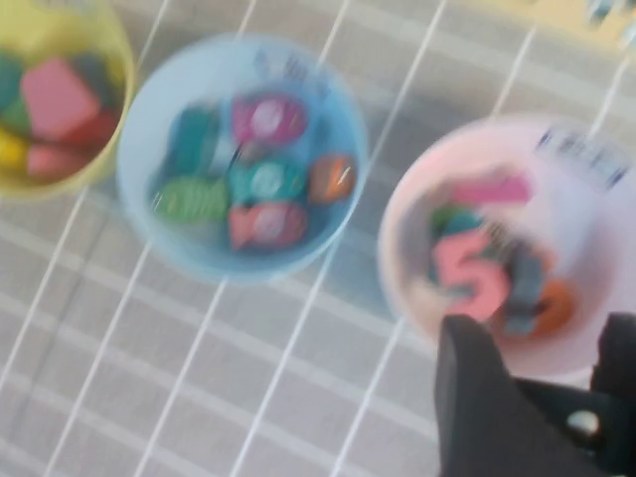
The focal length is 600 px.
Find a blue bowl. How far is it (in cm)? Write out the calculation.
Location: (150, 149)
Opposite edges: (117, 158), (367, 158)
Size in the image = 367 - 117 = 250 px
Physical size: about 12.0 cm
Distance = focal length * physical size / size in the image = 600 * 12.0 / 250 = 28.8 cm
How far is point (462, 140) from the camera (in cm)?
27.5
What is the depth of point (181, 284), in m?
0.334
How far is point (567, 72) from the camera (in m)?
0.312
